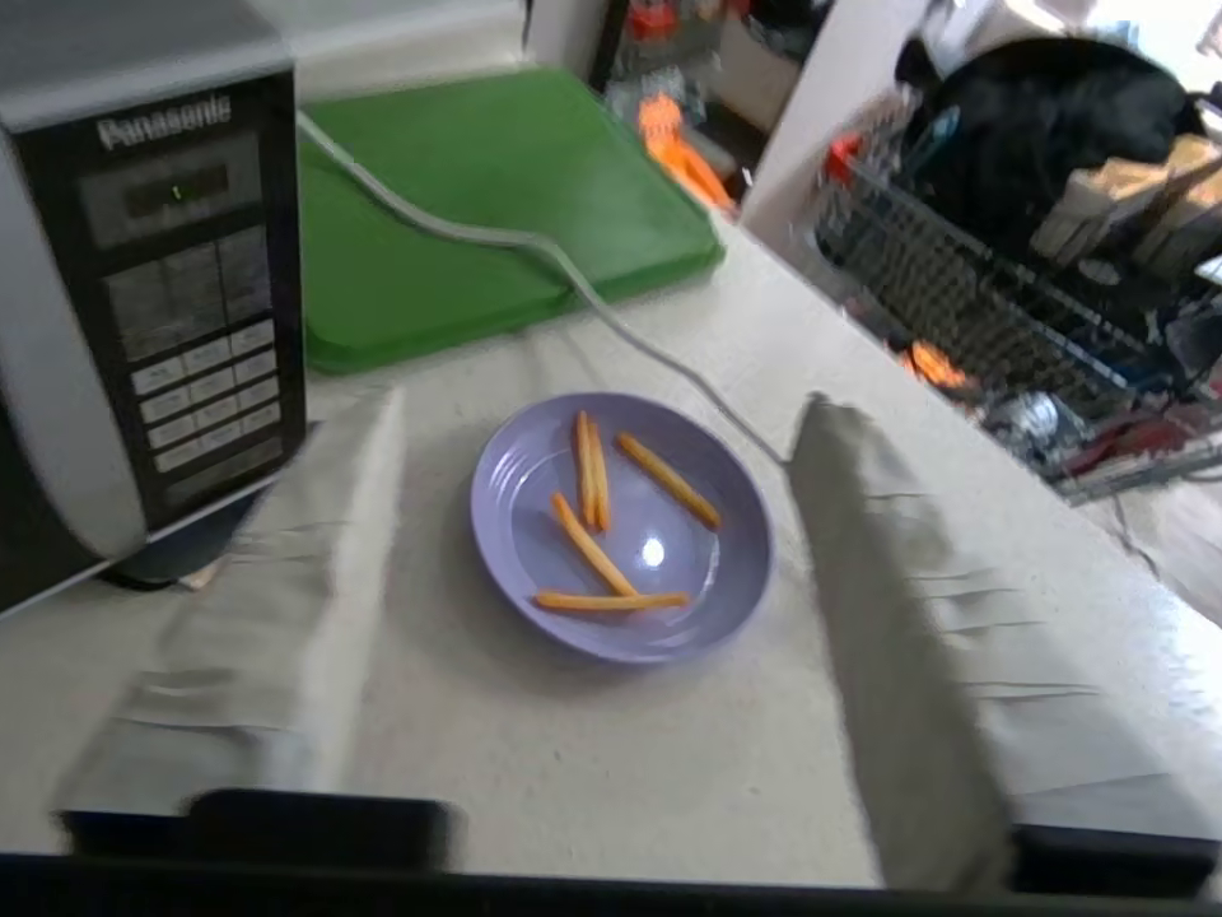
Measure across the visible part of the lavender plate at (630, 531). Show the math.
Actual span ≈ 20.1 cm
Edge pixels: (476, 470), (765, 585)
Span in pixels = √((765 − 476)² + (585 − 470)²) = 311 px
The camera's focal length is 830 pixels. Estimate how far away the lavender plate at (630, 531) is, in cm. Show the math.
Depth = focal length × actual span ÷ span in pixels = 830 × 20.1 ÷ 311 = 53.6 cm
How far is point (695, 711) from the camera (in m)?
0.494
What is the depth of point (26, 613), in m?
0.448
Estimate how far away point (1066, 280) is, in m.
1.018
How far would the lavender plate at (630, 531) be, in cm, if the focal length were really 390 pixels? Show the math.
Depth = focal length × actual span ÷ span in pixels = 390 × 20.1 ÷ 311 = 25.2 cm
